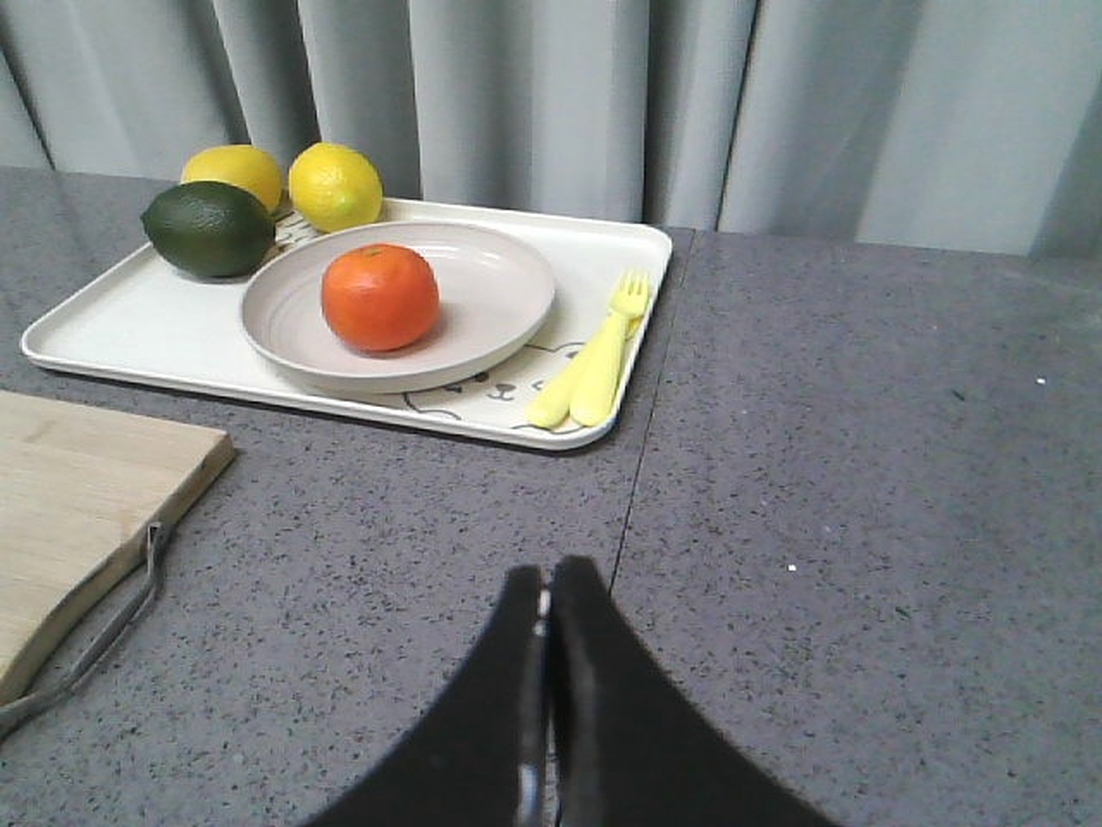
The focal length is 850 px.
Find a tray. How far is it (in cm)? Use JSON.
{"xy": [143, 326], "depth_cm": 56.0}
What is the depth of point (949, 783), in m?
0.301
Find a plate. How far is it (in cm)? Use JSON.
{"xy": [495, 279], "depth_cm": 60.0}
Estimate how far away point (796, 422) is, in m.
0.470
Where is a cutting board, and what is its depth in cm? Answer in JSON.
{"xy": [90, 474], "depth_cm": 42.1}
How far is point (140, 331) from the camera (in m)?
0.556
